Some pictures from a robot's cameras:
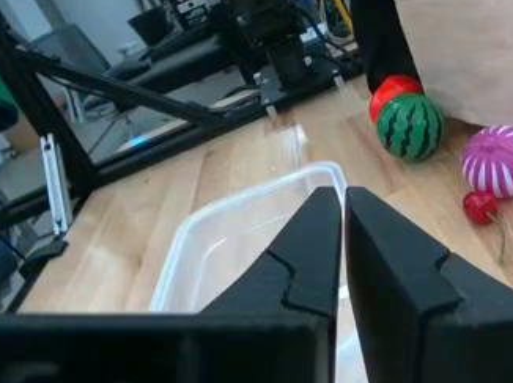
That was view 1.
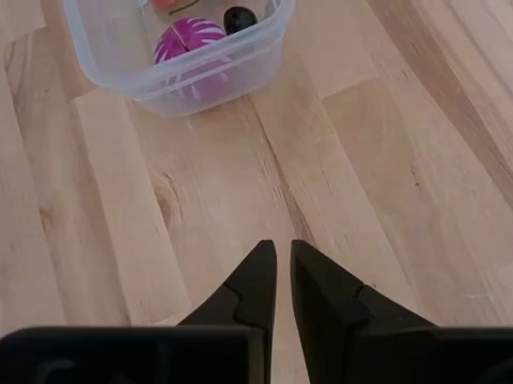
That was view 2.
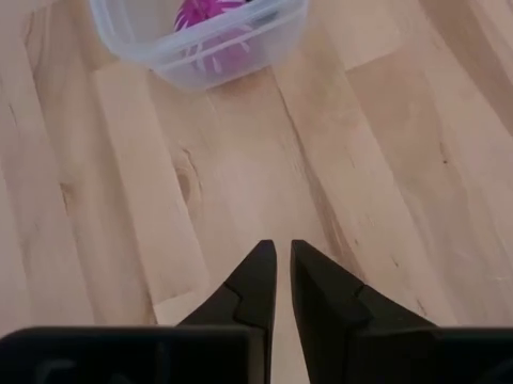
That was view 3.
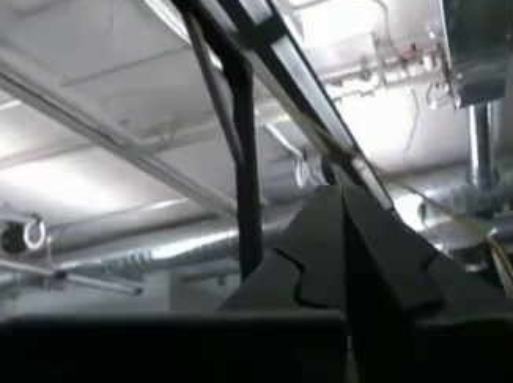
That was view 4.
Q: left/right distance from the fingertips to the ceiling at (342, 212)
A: left by 0.3cm
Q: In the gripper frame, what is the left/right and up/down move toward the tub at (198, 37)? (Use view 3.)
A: left by 4.0cm, then up by 6.9cm
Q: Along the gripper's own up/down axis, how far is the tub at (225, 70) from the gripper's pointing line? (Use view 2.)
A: up by 5.3cm
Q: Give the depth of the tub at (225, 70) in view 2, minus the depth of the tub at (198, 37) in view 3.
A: 3.7cm
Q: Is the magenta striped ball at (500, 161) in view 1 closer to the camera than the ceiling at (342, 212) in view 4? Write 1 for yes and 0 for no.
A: 0
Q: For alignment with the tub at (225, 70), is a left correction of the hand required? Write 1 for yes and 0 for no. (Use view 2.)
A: 1
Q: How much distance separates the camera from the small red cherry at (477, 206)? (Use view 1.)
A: around 36.0cm
